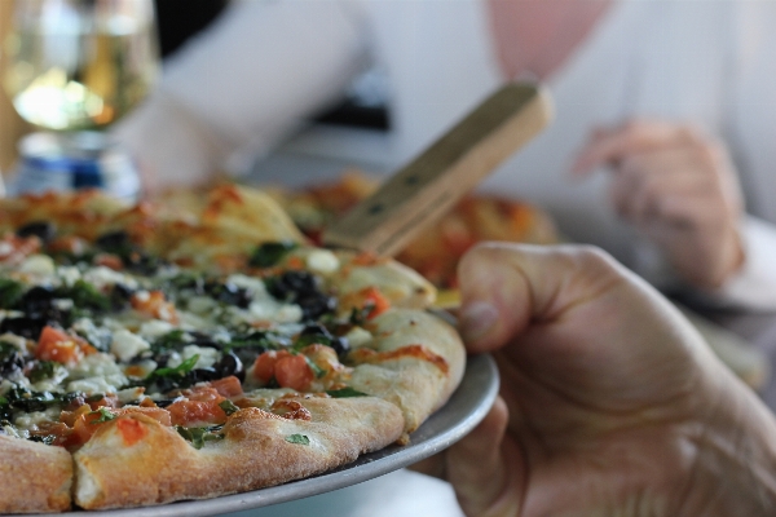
How far off is the blue container @ (74, 166) from whoever took this picture, in inches? Number only. -> 34.3
